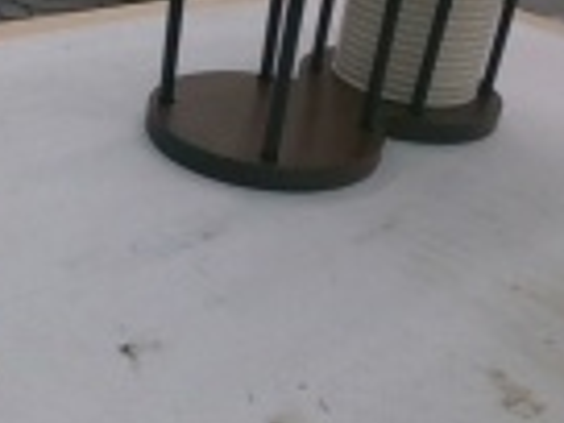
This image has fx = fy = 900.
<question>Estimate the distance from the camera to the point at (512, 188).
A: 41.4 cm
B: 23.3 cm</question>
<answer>A: 41.4 cm</answer>
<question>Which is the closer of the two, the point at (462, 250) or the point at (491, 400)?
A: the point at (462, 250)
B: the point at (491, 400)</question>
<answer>B: the point at (491, 400)</answer>
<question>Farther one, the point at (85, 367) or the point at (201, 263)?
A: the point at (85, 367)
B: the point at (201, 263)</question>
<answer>B: the point at (201, 263)</answer>
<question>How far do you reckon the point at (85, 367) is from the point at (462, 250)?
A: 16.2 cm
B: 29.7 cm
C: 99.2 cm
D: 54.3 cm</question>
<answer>A: 16.2 cm</answer>
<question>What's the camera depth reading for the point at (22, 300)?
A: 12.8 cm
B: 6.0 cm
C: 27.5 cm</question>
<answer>C: 27.5 cm</answer>
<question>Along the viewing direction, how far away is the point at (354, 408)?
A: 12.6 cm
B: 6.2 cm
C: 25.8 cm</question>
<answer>C: 25.8 cm</answer>
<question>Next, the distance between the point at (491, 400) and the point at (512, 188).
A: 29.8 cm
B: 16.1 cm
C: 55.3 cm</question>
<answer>B: 16.1 cm</answer>
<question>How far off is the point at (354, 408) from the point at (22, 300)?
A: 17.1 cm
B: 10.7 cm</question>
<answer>B: 10.7 cm</answer>
